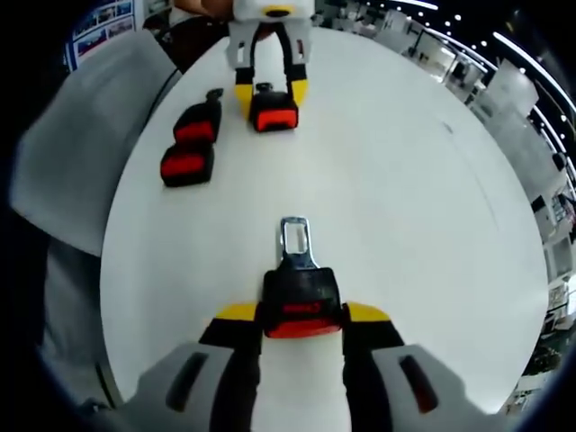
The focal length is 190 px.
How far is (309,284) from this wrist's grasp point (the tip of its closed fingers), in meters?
0.023

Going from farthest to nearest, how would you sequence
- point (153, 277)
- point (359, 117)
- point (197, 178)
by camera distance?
point (359, 117), point (197, 178), point (153, 277)

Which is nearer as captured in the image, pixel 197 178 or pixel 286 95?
pixel 197 178

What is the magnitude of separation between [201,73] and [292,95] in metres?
0.295

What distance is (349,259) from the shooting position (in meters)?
0.147

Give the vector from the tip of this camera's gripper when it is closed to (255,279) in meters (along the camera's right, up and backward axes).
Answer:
(-0.033, 0.018, -0.009)

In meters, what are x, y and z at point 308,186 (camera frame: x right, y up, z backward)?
(0.012, 0.031, -0.174)

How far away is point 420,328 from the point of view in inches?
4.86

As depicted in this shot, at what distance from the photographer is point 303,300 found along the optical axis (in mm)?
108

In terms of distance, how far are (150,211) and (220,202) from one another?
0.249 feet

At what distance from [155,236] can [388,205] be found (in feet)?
0.736

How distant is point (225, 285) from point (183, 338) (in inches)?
2.31

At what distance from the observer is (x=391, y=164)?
0.663 feet

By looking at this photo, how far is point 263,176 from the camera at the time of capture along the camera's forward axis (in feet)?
0.571

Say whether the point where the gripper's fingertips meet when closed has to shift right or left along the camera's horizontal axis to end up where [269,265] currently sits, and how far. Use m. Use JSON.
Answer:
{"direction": "left", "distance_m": 0.023}

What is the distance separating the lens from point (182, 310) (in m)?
0.116

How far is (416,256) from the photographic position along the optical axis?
0.505 feet

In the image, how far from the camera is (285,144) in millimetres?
196

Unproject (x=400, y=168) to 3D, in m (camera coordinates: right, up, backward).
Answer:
(0.130, 0.064, -0.201)

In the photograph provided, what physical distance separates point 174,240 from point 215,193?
0.186ft

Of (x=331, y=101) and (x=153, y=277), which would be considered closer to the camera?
(x=153, y=277)

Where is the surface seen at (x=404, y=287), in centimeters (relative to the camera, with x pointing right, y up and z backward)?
(9.6, -5.9, -14.0)

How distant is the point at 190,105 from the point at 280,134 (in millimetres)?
171

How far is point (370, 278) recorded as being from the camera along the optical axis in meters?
0.142

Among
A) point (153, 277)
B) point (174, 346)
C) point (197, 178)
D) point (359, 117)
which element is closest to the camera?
point (174, 346)

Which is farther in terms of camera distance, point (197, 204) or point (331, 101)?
point (331, 101)

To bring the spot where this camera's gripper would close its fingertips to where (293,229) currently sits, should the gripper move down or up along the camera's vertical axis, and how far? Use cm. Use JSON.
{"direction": "up", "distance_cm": 5.4}
